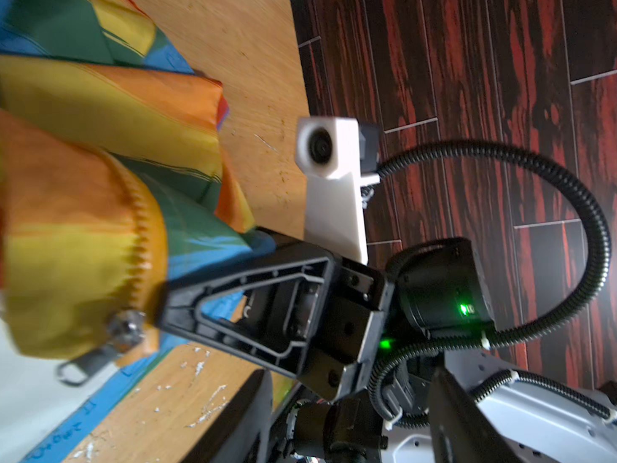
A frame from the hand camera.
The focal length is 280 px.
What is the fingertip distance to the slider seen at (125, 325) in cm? 7.7 cm
